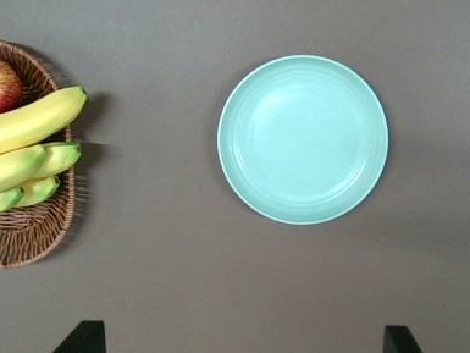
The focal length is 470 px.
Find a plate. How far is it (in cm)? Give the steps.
Location: (302, 133)
Endpoints: (217, 139), (387, 139)
Size in the image = 387 - 217 = 170 px
Real size ≈ 20.1 cm
Depth = focal length × real size / size in the image = 470 × 20.1 / 170 = 55.6 cm
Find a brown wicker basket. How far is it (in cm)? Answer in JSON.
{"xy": [15, 237], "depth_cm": 60.4}
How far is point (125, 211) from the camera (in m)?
0.606
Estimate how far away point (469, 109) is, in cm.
56.9
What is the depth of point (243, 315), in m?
0.626
